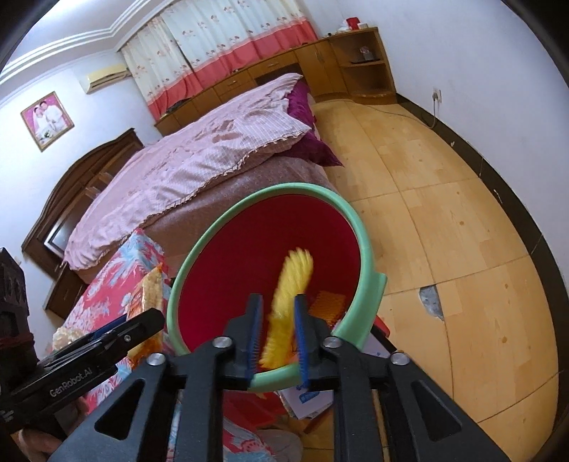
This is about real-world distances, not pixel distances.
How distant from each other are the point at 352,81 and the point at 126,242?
243.7 centimetres

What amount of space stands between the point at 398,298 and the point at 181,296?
642 millimetres

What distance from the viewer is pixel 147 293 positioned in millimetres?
163

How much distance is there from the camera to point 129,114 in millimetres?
2185

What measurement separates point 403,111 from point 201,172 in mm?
1788

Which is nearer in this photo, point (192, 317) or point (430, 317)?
point (192, 317)

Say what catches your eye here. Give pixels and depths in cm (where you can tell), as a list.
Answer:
- green-rimmed red bin (359,245): 19.2 cm
- yellow foam net (288,294)

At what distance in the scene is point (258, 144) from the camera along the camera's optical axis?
532 mm

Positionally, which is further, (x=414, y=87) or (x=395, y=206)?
(x=414, y=87)

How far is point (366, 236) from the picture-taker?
19.3 cm

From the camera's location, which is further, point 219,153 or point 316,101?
point 316,101

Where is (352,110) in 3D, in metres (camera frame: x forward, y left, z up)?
(1.749, -0.701, 1.271)

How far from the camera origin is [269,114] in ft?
1.92

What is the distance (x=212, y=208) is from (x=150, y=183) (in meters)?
0.62

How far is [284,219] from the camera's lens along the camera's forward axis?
311mm

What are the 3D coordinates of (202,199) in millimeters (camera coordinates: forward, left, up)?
(633, 236, 133)

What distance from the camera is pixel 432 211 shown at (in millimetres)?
763

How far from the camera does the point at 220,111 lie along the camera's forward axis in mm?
1492
